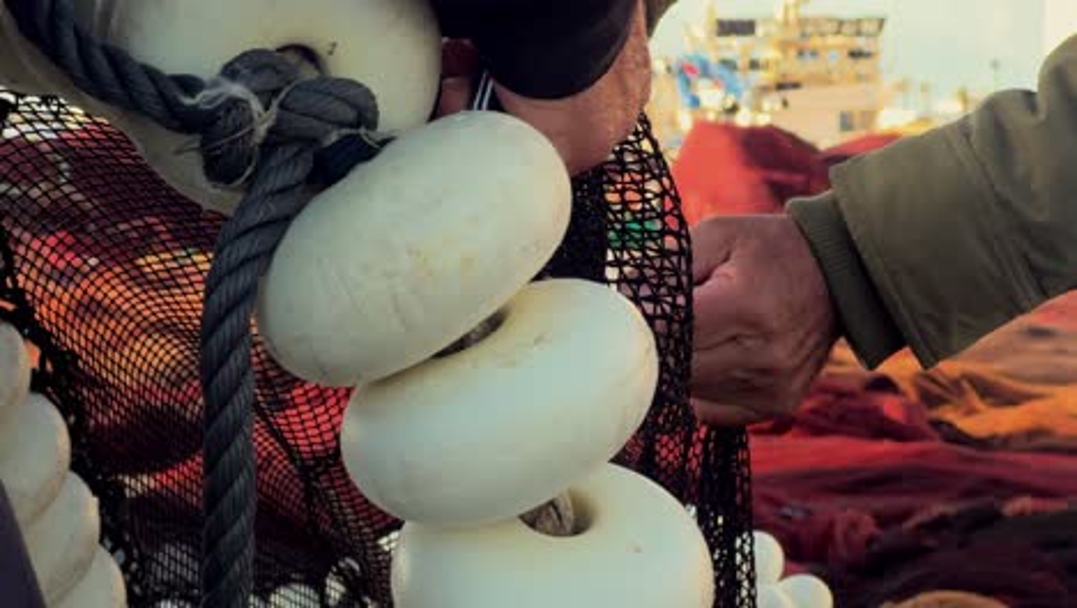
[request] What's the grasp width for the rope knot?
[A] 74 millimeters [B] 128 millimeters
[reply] [A] 74 millimeters
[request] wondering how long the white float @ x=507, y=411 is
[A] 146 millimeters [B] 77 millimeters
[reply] [A] 146 millimeters
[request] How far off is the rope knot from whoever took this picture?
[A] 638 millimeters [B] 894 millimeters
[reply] [B] 894 millimeters
